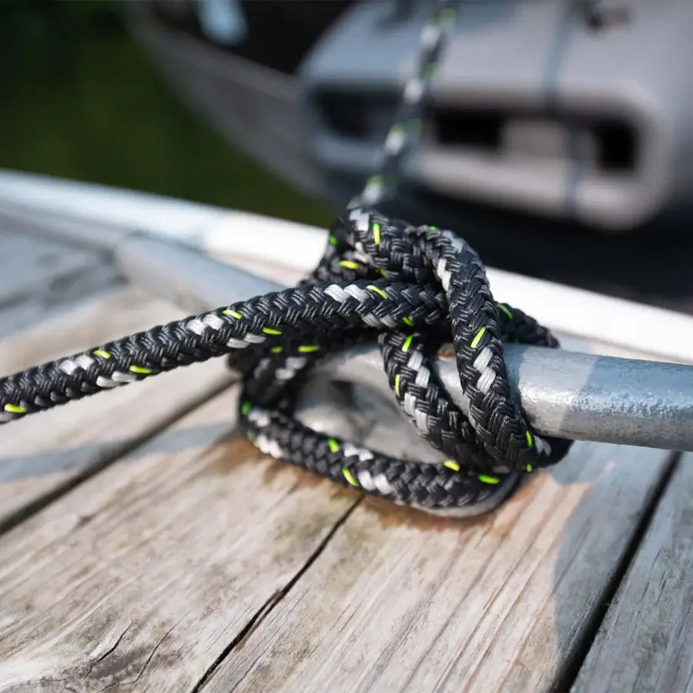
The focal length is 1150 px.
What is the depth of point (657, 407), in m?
0.260
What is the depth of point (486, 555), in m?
0.294
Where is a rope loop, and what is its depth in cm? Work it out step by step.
Position in the image: (407, 349)
Opposite edges: (331, 229), (488, 495)
Size in the image = √((488 - 331)² + (495 - 229)²) = 309 px
Real size ≈ 8.0 cm
Distance from the camera = focal length · real size / size in the image = 1150 · 8.0 / 309 = 29.8 cm
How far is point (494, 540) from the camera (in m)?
0.299
